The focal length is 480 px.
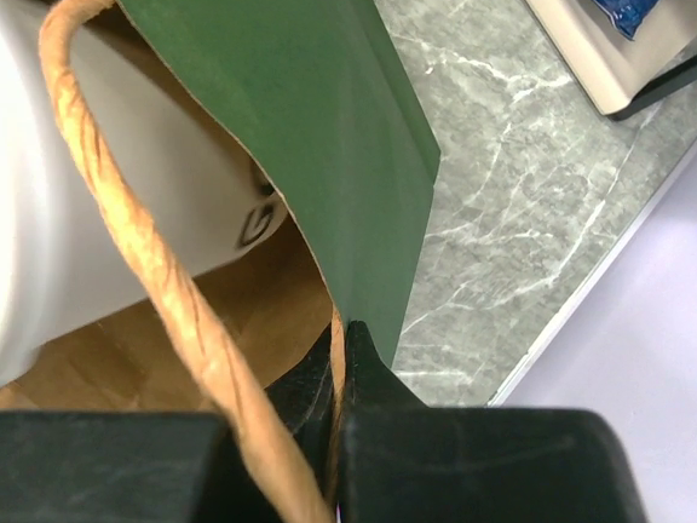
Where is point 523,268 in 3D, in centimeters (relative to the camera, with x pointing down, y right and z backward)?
(0.7, 17.4, -46.6)

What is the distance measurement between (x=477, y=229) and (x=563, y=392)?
0.200 metres

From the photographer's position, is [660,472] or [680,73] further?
[680,73]

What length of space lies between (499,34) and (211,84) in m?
0.401

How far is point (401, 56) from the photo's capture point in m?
0.403

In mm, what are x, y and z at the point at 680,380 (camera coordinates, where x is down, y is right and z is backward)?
(102, 283, -391)

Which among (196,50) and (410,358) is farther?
(410,358)

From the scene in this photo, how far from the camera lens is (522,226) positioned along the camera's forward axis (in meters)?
0.457

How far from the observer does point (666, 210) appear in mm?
499

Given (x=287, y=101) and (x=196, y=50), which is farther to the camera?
(x=287, y=101)

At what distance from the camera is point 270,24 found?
0.356ft

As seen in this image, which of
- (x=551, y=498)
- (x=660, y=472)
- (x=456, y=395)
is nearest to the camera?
(x=551, y=498)

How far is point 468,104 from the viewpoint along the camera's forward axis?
1.389ft

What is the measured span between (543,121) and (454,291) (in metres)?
0.180

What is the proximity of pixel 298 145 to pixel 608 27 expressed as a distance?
41.5 cm

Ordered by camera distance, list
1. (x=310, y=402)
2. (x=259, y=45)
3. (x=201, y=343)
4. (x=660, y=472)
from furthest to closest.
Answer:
(x=660, y=472) > (x=259, y=45) > (x=310, y=402) > (x=201, y=343)

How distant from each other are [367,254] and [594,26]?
38.9 cm

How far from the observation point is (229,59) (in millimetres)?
94

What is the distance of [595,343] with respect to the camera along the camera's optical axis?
19.11 inches

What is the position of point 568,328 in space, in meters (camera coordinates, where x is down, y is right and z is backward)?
(0.072, 0.235, -0.497)

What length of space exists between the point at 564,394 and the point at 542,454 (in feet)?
1.698

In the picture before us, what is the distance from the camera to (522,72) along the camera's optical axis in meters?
0.427

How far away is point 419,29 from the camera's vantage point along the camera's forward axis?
1.322 feet
